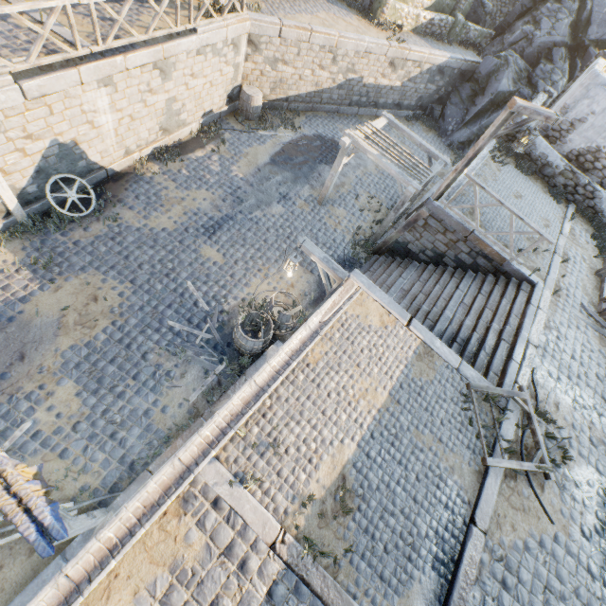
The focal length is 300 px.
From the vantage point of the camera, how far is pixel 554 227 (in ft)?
36.2

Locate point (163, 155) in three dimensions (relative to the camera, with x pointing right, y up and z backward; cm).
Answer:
(-527, 556, -1144)

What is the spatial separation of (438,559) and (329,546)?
1.79m

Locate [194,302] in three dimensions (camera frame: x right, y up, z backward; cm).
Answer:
(-320, 1, -895)

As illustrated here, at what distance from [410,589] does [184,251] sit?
950 cm

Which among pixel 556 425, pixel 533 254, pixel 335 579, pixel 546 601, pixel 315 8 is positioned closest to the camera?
pixel 335 579

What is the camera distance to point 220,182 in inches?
459

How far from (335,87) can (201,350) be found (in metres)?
15.2

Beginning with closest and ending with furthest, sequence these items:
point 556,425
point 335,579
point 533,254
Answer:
point 335,579
point 556,425
point 533,254

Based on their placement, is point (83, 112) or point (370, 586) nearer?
point (370, 586)

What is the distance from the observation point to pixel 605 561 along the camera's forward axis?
5.39 metres

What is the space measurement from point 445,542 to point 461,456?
1.40 metres

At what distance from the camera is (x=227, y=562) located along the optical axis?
3854 millimetres

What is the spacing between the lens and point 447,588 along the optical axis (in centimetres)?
448

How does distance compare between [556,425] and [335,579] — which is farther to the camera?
[556,425]

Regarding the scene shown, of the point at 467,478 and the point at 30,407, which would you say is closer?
the point at 467,478

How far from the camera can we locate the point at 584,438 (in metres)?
6.62

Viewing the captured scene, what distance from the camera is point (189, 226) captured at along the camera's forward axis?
10227mm

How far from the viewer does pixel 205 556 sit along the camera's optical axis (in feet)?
12.5

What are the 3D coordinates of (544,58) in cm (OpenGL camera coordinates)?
(1355, 1371, -1697)

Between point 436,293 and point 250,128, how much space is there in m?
11.0

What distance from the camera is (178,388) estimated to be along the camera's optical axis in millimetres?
7699

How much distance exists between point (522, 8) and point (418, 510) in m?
28.0
